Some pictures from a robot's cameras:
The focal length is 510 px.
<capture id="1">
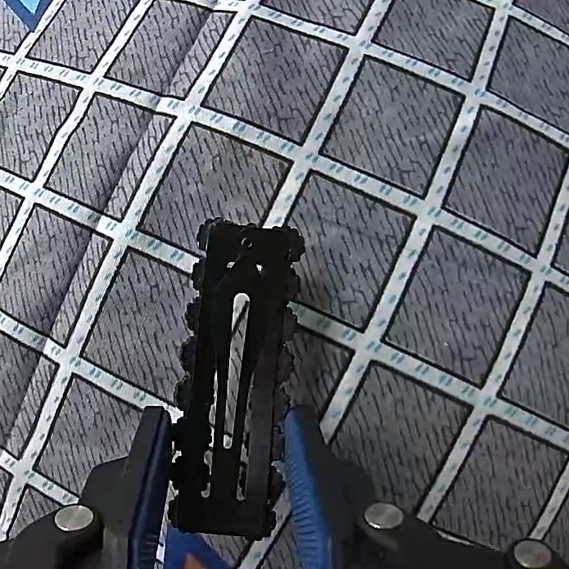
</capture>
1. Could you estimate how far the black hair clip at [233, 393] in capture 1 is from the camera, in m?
I'd say 0.125 m.
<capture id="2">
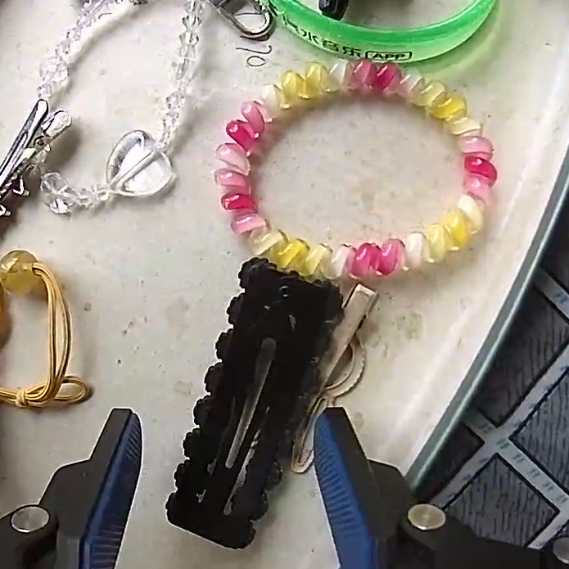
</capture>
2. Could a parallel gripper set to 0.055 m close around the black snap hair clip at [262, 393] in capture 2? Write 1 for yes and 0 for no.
1
